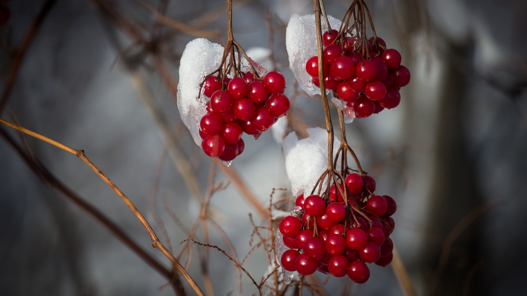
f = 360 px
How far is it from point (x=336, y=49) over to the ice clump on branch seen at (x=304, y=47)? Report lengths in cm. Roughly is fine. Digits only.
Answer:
2
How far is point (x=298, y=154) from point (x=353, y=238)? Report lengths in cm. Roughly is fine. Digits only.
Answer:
6
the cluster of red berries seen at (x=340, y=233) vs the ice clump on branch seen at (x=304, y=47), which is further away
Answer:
ice clump on branch
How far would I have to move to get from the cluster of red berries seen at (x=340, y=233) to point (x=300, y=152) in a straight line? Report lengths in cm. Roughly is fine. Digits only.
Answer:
6
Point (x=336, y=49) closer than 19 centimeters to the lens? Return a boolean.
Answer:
True
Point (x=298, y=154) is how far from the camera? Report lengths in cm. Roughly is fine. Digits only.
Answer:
18
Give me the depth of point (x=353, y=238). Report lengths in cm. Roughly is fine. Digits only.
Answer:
13
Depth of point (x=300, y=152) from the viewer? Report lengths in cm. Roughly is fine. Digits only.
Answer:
18
